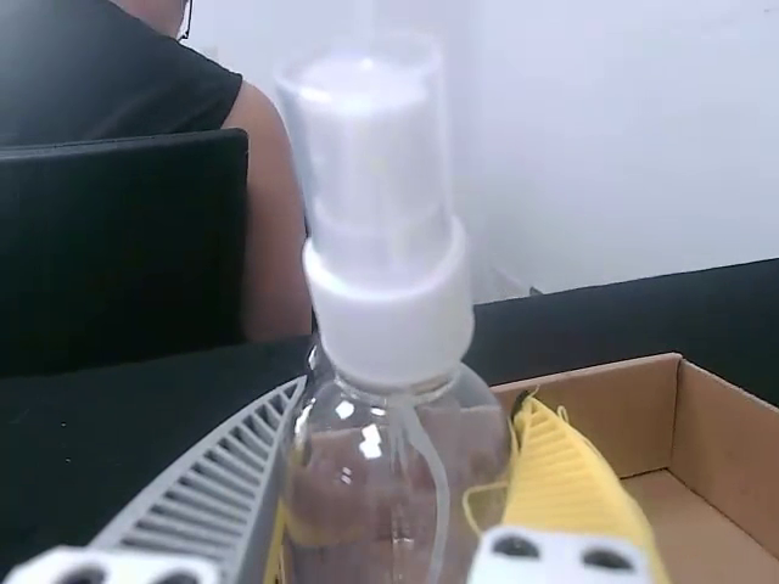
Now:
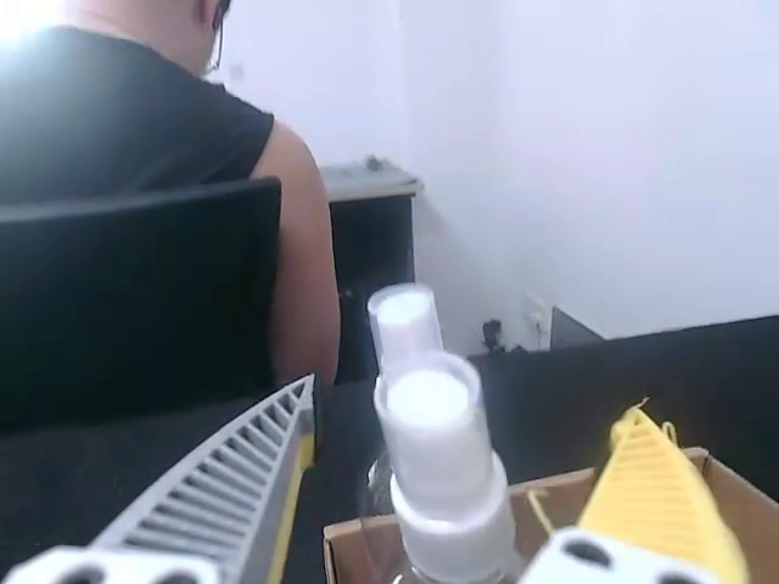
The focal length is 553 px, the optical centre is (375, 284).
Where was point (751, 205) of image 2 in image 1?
[722, 168]
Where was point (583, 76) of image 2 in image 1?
[557, 45]
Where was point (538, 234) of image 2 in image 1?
[513, 208]
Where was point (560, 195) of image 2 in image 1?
[535, 168]
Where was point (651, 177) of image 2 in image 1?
[624, 144]
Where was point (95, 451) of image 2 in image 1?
[42, 399]
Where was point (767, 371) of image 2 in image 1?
[739, 309]
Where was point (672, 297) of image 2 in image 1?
[645, 265]
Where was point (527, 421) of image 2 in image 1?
[497, 359]
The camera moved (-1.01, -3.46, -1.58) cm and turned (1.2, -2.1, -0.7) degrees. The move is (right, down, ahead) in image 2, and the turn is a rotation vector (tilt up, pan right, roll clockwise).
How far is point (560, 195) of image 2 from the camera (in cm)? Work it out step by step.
In image 1: (535, 168)
Lens distortion: small
Corrected for the turn = (535, 168) rotated by (-1.2, 2.1, 0.7) degrees = (558, 181)
Shift in y = 181 − 195 = -14 px
Pixels from centre = 181 − 284 = -103 px
Depth = (focal length × move down − pixels from centre × move ahead) ÷ shift = (553 × (-3.46) − (-103) × (-1.58)) ÷ (-14) = (-1913.38 − 162.74) ÷ (-14) = -2076.12 ÷ (-14) = 148.3 cm
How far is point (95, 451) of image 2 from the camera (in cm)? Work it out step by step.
In image 1: (42, 399)
Lens distortion: small
Corrected for the turn = (42, 399) rotated by (-1.2, 2.1, 0.7) degrees = (66, 405)
Shift in y = 405 − 451 = -46 px
Pixels from centre = 405 − 284 = 121 px
Depth = (focal length × move down − pixels from centre × move ahead) ÷ shift = (553 × (-3.46) − 121 × (-1.58)) ÷ (-46) = (-1913.38 − (-191.18)) ÷ (-46) = -1722.2 ÷ (-46) = 37.4 cm
